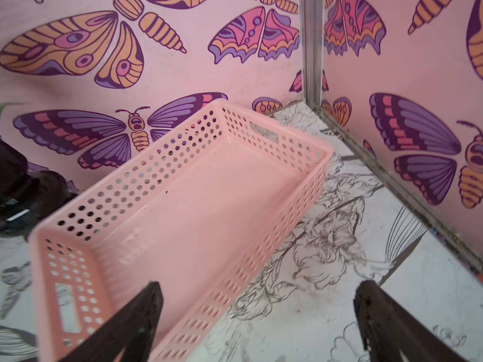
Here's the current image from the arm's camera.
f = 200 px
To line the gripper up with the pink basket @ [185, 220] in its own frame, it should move 125 millimetres left and 120 millimetres down.
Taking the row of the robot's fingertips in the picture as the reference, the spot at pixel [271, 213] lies above it.
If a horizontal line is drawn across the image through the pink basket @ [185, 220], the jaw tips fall below it.
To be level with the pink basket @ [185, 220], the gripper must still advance 206 millimetres.
